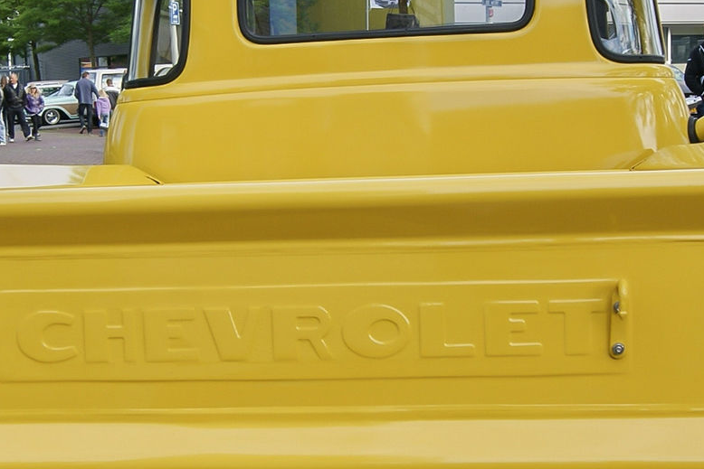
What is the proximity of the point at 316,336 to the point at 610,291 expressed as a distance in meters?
0.57

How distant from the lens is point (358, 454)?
2265mm

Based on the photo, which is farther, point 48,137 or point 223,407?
point 48,137

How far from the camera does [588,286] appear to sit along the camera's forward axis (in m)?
2.23

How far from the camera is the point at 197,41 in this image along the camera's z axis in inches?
160

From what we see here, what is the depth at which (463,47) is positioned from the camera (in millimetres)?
3877

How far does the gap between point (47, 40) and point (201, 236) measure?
51740mm

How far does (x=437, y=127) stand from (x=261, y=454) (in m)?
1.59

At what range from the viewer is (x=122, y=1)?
48.1m

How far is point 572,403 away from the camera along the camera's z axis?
2.26 m

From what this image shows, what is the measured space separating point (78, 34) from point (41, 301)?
162ft

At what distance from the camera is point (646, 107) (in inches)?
147

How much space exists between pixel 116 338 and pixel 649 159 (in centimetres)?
191

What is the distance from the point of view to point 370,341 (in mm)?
2269

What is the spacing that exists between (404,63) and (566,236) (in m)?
1.76

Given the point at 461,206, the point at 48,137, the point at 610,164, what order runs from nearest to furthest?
the point at 461,206, the point at 610,164, the point at 48,137

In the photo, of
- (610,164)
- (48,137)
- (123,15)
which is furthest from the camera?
(123,15)

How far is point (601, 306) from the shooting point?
7.34 ft

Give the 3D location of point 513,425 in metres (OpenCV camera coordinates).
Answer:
(0.31, 0.37, 2.27)

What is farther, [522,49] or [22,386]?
[522,49]

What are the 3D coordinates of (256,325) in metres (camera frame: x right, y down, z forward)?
(-0.19, 0.18, 2.29)

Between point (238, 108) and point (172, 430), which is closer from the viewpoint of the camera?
point (172, 430)

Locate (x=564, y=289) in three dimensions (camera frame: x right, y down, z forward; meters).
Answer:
(0.40, 0.11, 2.24)
